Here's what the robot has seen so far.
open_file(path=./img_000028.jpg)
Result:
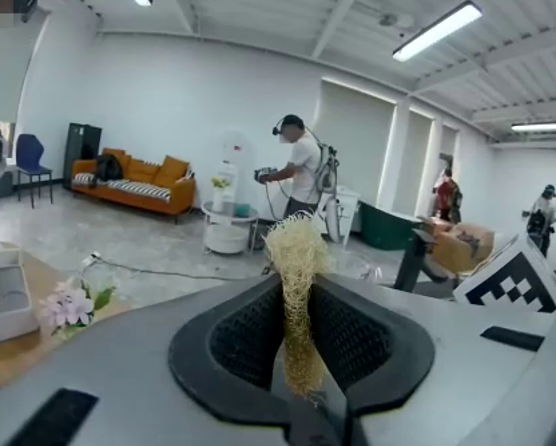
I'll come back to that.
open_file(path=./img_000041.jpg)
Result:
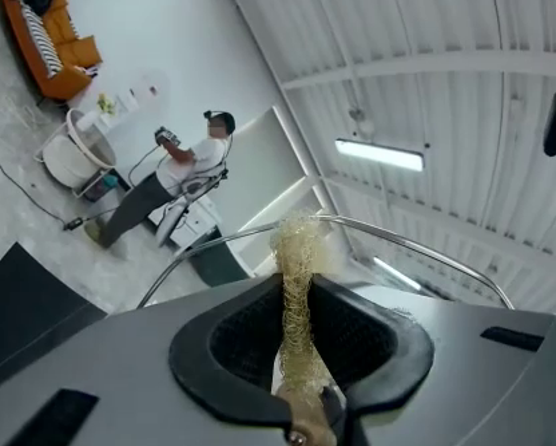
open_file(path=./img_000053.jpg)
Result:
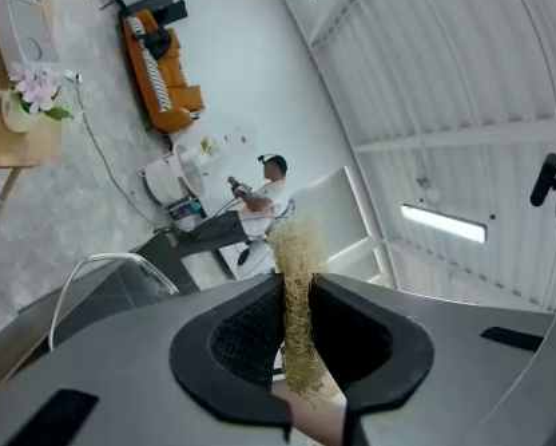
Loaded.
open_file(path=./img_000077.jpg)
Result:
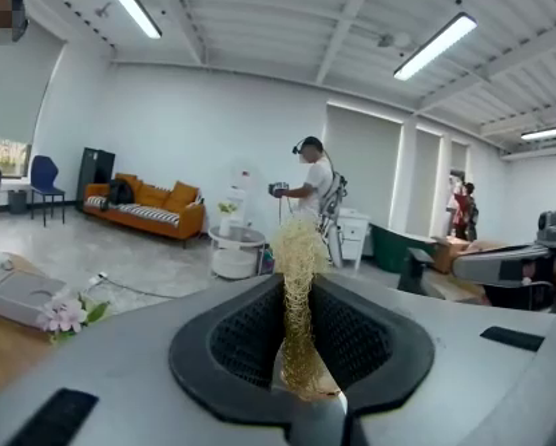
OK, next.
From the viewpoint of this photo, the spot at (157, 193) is 2.80 m away.
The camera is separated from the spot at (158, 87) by 2.64 m.
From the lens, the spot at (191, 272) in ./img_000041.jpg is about 2.79 m away.
